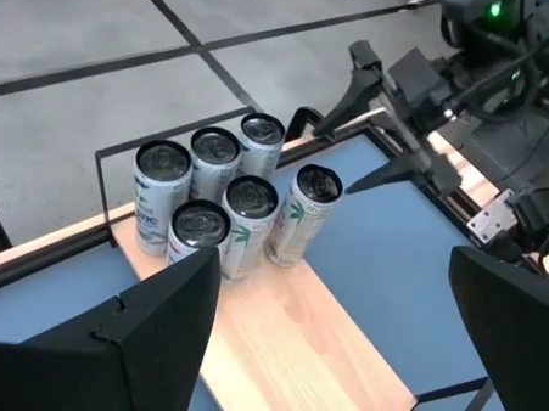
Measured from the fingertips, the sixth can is 32.2 cm away.
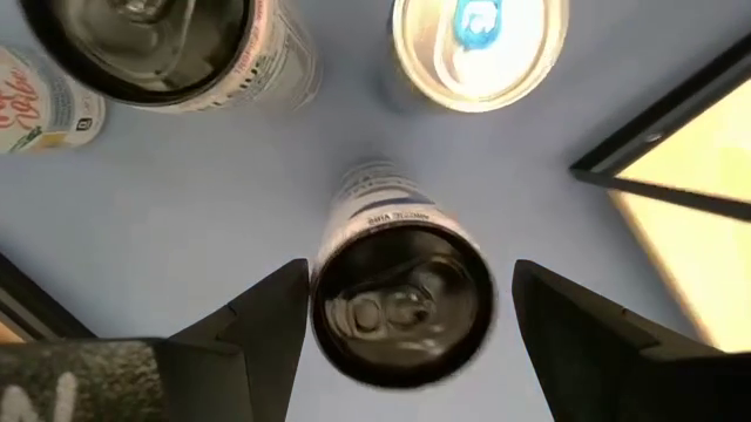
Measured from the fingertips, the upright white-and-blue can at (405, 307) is 0.9 cm away.
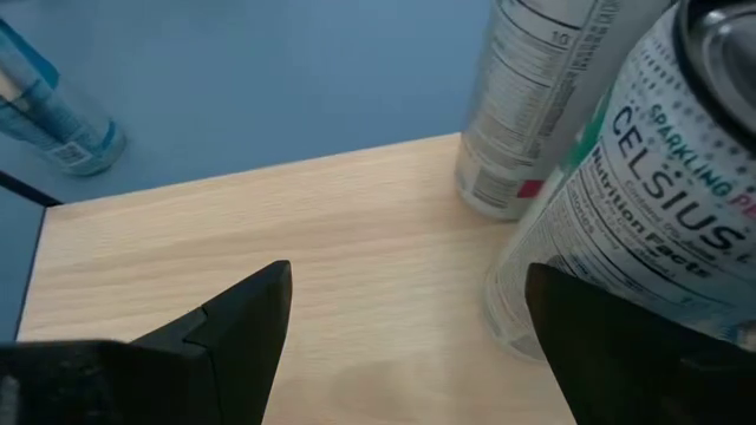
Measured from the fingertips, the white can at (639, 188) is 5.8 cm away.
